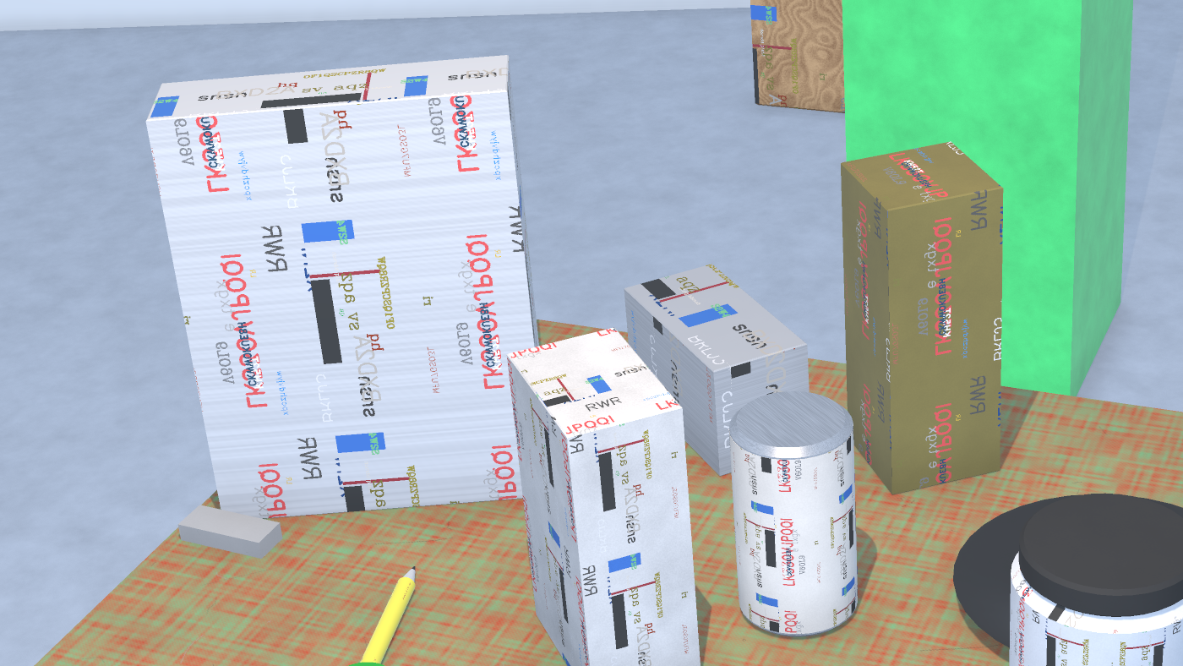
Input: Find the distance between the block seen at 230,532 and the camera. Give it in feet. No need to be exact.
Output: 4
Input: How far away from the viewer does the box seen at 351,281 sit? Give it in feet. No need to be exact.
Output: 4
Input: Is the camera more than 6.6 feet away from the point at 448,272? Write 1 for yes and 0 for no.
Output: 0
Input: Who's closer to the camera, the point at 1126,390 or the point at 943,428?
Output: point at 943,428
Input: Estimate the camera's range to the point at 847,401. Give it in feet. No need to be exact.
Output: 4
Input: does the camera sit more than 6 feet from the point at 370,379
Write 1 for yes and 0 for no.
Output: 0
